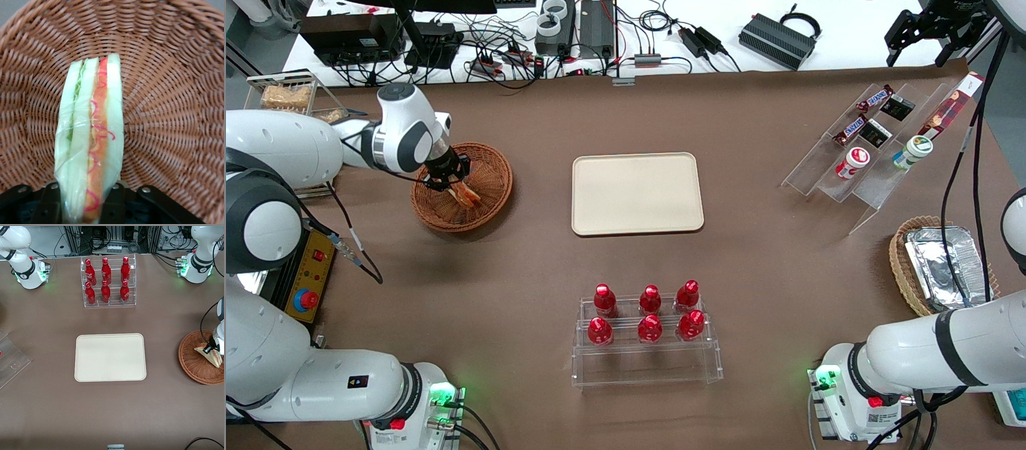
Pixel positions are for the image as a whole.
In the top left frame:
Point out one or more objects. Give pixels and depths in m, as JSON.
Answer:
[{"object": "sandwich", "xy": [89, 139], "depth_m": 0.136}]

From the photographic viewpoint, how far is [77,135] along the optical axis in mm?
138

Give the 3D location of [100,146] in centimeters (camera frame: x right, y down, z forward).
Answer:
(-0.9, 2.6, 13.5)

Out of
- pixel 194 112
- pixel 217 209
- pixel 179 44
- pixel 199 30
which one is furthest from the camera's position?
pixel 194 112

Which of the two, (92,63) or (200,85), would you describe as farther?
(200,85)

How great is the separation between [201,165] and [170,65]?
12.2cm

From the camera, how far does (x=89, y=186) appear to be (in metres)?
0.12

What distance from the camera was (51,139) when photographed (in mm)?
226

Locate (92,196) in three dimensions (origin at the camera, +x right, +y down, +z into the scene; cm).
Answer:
(-1.3, 5.4, 11.5)

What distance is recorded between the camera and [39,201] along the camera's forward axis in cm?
10.9

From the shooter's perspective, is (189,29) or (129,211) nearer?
(129,211)

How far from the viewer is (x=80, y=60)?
0.20 meters

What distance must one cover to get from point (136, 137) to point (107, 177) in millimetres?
102

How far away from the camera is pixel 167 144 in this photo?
0.720 feet

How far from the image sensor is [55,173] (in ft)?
0.42

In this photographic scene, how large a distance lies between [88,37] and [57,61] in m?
0.05

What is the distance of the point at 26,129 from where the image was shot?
225 mm

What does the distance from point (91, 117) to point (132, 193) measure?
0.06m
